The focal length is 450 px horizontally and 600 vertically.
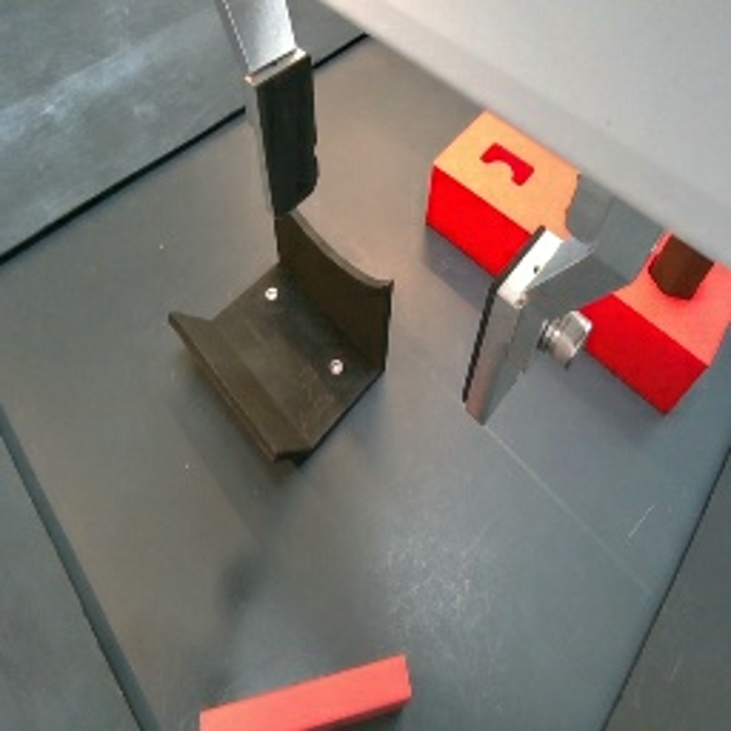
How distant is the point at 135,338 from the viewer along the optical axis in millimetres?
354

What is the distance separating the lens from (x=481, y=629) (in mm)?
264

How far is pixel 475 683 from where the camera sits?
0.252m

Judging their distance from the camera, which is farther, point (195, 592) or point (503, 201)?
point (503, 201)

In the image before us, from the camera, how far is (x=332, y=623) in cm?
26.5

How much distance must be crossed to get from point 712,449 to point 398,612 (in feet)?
0.806

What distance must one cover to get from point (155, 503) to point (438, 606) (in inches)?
7.47

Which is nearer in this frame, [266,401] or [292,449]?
[292,449]

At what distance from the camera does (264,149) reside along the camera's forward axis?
158 millimetres

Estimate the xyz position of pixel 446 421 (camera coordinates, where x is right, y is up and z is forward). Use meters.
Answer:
(0.065, -0.031, 0.325)

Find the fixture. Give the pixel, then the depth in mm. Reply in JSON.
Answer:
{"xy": [286, 358], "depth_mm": 338}

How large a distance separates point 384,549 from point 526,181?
0.875ft

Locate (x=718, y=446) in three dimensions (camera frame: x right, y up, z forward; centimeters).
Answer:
(26.1, -4.4, 31.9)

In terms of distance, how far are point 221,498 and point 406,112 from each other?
1.210 ft

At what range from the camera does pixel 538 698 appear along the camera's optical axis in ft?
0.817

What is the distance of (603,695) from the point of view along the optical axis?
25.0 cm

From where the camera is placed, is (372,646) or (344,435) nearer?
(372,646)

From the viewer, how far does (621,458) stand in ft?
1.031
